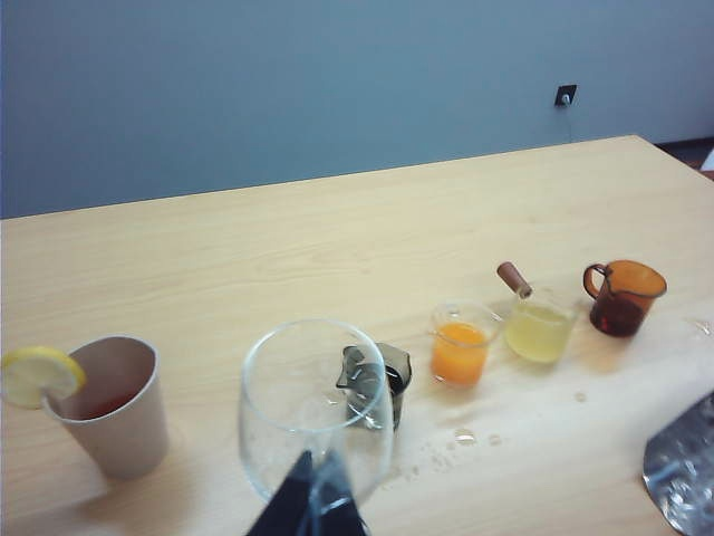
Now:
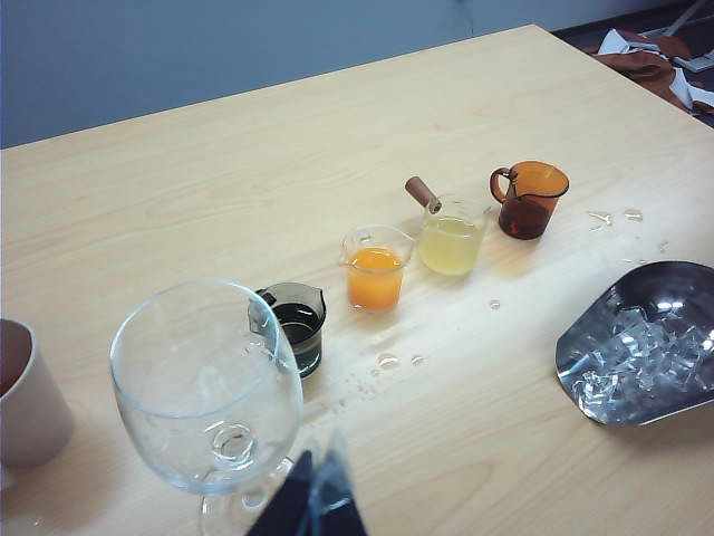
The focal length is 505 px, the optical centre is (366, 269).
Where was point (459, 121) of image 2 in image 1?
[554, 216]
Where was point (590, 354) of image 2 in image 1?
[681, 462]
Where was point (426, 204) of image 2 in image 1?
[517, 289]
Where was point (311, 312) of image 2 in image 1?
[396, 374]
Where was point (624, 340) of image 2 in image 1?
out of view
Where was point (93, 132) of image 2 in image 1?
[222, 194]
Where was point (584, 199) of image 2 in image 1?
[682, 304]
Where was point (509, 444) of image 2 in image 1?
out of view
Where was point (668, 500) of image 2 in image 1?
out of view
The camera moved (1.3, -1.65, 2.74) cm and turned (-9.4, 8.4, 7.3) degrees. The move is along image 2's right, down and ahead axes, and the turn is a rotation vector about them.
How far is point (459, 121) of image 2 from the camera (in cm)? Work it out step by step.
In image 1: (554, 216)
Lens distortion: small
With the camera's turn undone = (554, 216) rotated by (9.4, -8.4, -7.3) degrees = (465, 115)
Disparity in x = 465 - 459 = 6 px, too small to triangulate
Estimated depth ≈ 68.6 cm
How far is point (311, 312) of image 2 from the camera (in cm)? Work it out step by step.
In image 1: (396, 374)
Lens distortion: small
With the camera's turn undone = (396, 374) rotated by (9.4, -8.4, -7.3) degrees = (330, 290)
Disparity in y = 290 - 312 = -22 px
Pixels from centre = 290 - 269 = 21 px
Depth = (focal length × move down - pixels from centre × move ahead) / disparity = (505 × (-1.65) - 21 × 2.74) / (-22) = (-833.25 - 57.54) / (-22) = -890.79 / (-22) = 40.5 cm
